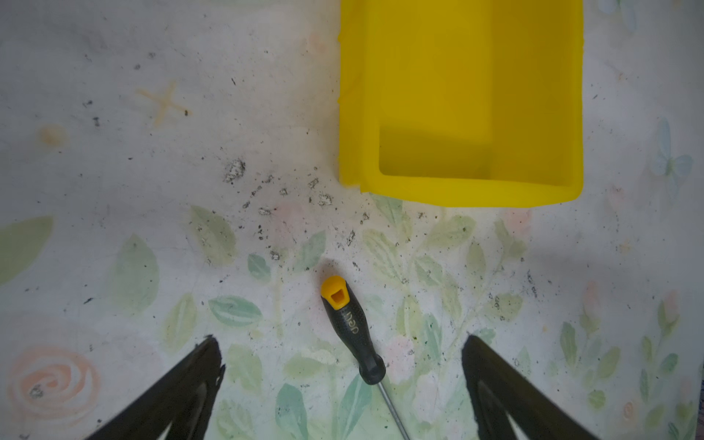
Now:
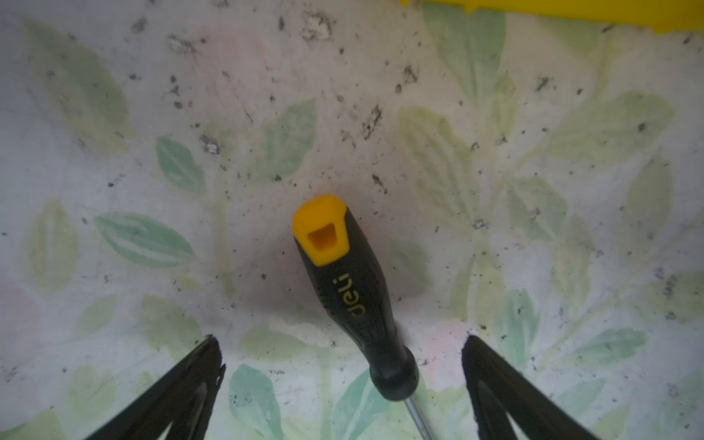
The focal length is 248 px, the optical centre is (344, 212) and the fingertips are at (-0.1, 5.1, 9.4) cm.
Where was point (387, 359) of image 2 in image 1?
[369, 356]
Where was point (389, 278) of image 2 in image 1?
[366, 314]
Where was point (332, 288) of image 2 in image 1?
[343, 320]
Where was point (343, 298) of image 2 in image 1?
[348, 324]
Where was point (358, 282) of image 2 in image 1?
[354, 315]
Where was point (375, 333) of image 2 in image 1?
[365, 343]
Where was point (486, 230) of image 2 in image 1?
[408, 283]
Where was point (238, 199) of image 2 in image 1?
[287, 281]
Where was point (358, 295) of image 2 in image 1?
[355, 322]
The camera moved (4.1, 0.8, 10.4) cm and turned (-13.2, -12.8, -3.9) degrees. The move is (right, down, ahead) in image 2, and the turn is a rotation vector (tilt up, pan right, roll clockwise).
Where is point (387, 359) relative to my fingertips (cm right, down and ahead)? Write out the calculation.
In image 1: (369, 356)
Lens distortion: small
Corrected for the turn = (369, 356) rotated by (13.2, 12.8, 3.9) degrees = (414, 295)
Parallax in y = 295 - 359 = -64 px
Pixels from centre = 295 - 212 = 83 px
Depth = (focal length · move down - pixels from centre · move ahead) / parallax = (248 · 0.8 - 83 · 10.4) / (-64) = (198.4 - 863.2) / (-64) = -664.8 / (-64) = 10.4 cm
Right of the camera ≈ 1.8 cm
Down from the camera ≈ 5.8 cm
Offset = (right, down, depth) - fingertips = (1.8, 5.8, 10.4) - (-0.1, 5.1, 9.4) = (1.9, 0.7, 1.0) cm
Between the fingers? maybe
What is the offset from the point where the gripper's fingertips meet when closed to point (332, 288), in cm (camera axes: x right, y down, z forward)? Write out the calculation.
In image 1: (343, 320)
Lens distortion: small
Corrected for the turn = (343, 320) rotated by (13.2, 12.8, 3.9) degrees = (392, 260)
Parallax in x = 392 - 332 = 60 px
Pixels from centre = 392 - 344 = 48 px
Depth = (focal length · move right - pixels from centre · move ahead) / parallax = (248 · 4.1 - 48 · 10.4) / 60 = (1016.8 - 499.2) / 60 = 517.6 / 60 = 8.6 cm
Right of the camera ≈ -0.4 cm
Down from the camera ≈ 2.5 cm
Offset = (right, down, depth) - fingertips = (-0.4, 2.5, 8.6) - (-0.1, 5.1, 9.4) = (-0.3, -2.6, -0.8) cm
Between the fingers? no
